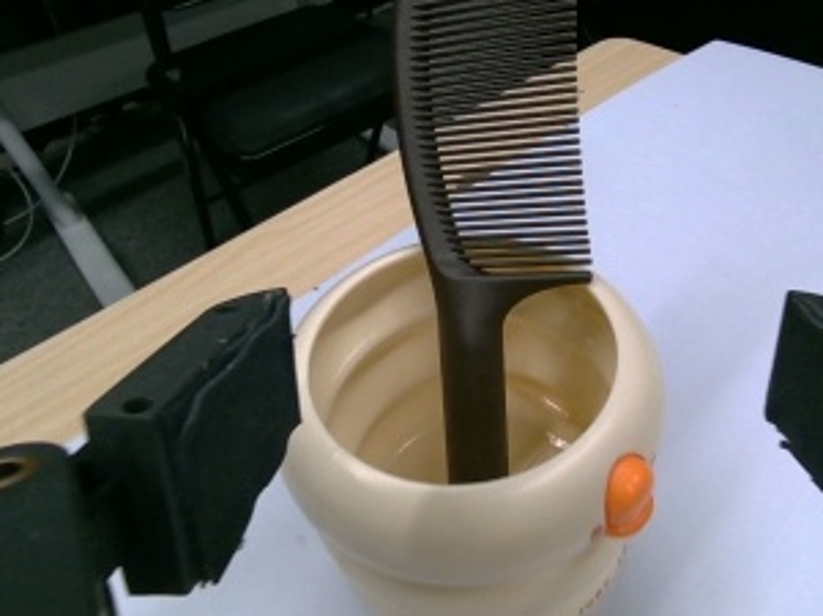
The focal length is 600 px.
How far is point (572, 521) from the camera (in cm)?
12.9
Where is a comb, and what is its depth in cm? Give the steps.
Position in the image: (493, 143)
Opposite edges: (422, 238), (586, 230)
Size in pixels = sqrt((586 - 422)^2 + (238 - 230)^2) = 164 px
True size ≈ 4.5 cm
Distance from the camera = focal length * true size / size in pixels = 600 * 4.5 / 164 = 16.5 cm
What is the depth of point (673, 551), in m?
0.21
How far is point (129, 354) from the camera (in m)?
0.31
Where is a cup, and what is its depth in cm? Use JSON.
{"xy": [460, 554], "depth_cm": 13.0}
